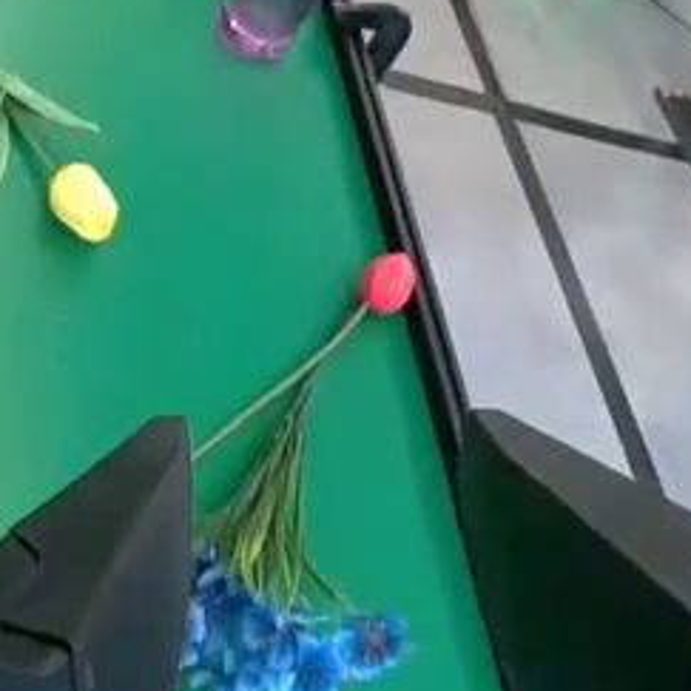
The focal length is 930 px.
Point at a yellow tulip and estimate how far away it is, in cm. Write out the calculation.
Location: (86, 209)
Endpoints: (56, 173), (113, 229)
Size in pixels = √((113 − 56)² + (229 − 173)²) = 80 px
Real size ≈ 4.8 cm
Depth = focal length × real size ÷ size in pixels = 930 × 4.8 ÷ 80 = 55.8 cm
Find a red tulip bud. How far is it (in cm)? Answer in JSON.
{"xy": [388, 282], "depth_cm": 63.2}
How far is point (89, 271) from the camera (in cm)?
57.1
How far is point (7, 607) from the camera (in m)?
0.06
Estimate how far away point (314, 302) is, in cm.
63.6
